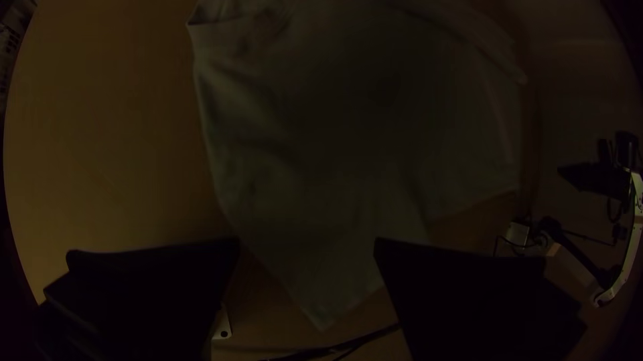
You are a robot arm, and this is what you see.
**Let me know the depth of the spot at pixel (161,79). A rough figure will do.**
The spot at pixel (161,79) sits about 0.15 meters away.

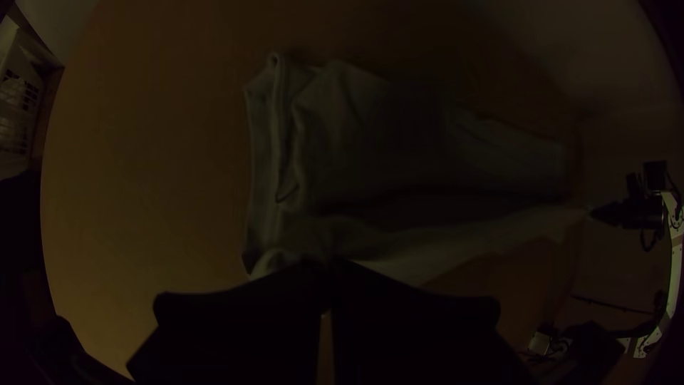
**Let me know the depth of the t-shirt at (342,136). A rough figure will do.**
The t-shirt at (342,136) sits about 0.19 meters away.

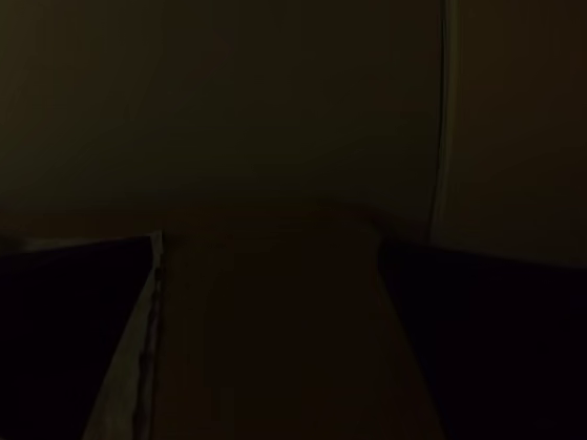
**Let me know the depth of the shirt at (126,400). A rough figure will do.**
The shirt at (126,400) sits about 0.21 meters away.

